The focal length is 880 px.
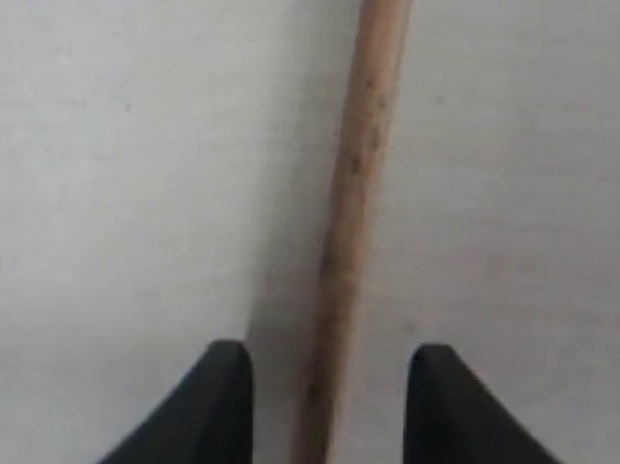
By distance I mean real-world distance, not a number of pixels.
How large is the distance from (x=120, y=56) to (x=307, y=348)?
2.07 inches

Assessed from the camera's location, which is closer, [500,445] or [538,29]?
[500,445]

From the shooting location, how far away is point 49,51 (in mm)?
130

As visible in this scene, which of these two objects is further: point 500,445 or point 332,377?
point 332,377

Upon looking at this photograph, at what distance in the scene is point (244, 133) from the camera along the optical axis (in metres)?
0.133

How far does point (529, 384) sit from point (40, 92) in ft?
0.283

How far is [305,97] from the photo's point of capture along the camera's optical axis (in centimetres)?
13.2

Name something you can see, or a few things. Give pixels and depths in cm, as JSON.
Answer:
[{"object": "chopstick", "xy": [370, 97], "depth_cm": 13.0}]

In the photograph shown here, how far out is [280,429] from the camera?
13.9cm

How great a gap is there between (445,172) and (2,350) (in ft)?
0.239

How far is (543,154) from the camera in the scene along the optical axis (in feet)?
0.438

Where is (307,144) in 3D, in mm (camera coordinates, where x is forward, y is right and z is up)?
(133, 0, 13)

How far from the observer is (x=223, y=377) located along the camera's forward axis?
4.08 inches

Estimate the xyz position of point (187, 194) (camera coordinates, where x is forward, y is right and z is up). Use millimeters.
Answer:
(134, -19, 6)

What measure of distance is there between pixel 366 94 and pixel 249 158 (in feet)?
0.066

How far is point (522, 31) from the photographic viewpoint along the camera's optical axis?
13.1cm

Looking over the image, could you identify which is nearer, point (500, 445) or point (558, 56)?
point (500, 445)

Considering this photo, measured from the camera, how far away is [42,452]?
140mm
